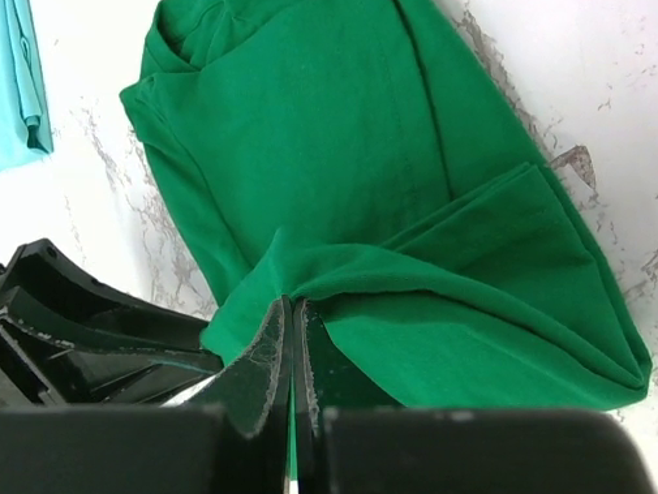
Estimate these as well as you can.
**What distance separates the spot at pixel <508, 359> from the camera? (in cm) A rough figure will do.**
19 cm.

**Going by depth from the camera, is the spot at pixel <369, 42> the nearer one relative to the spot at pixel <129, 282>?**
Yep.

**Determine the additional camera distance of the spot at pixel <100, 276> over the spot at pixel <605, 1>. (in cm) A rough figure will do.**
28 cm.

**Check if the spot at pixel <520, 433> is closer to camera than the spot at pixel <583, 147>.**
Yep.

